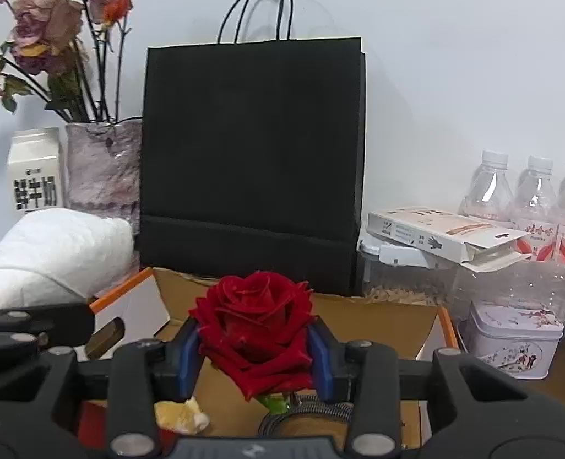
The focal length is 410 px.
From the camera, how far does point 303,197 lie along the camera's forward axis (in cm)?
41.3

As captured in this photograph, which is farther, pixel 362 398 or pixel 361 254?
pixel 361 254

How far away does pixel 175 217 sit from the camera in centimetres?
46.2

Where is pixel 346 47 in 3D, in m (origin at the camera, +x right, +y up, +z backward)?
(0.062, 0.171, -0.357)

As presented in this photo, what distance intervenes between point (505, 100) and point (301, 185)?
0.283 m

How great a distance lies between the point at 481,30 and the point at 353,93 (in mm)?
222

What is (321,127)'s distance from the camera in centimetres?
38.8

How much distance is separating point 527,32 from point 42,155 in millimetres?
636

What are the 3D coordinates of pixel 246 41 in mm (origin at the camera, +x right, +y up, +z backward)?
(-44, 247, -499)

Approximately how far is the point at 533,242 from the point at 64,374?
48.5 centimetres

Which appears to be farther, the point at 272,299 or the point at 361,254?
the point at 361,254

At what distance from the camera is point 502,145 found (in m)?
0.450

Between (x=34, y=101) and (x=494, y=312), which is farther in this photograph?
(x=34, y=101)

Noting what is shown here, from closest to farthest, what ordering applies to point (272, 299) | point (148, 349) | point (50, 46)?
point (148, 349)
point (272, 299)
point (50, 46)

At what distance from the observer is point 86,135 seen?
0.445m

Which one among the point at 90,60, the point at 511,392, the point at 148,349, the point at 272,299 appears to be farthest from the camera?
the point at 90,60

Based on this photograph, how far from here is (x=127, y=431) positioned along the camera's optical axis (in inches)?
2.31

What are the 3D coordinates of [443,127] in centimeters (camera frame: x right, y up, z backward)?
(19.9, 12.4, -46.6)

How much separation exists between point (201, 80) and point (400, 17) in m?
0.256

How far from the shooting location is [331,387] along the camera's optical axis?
0.321ft

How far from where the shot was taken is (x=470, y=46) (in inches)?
16.90

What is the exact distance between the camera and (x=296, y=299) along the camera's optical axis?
138 mm

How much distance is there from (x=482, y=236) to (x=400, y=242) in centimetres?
9.0
